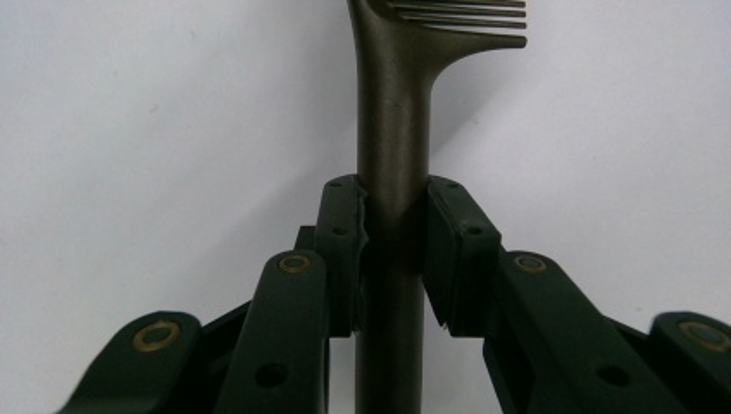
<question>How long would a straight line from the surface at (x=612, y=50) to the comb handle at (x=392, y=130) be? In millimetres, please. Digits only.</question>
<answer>98</answer>
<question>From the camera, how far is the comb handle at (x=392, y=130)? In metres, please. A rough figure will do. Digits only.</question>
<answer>0.09</answer>
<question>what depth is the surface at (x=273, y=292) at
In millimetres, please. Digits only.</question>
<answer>65</answer>
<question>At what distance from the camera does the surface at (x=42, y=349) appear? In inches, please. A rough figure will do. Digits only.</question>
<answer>5</answer>
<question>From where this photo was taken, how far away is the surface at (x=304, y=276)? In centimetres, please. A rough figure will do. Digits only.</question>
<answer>7</answer>
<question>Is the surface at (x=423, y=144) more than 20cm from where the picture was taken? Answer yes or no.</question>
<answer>No.</answer>
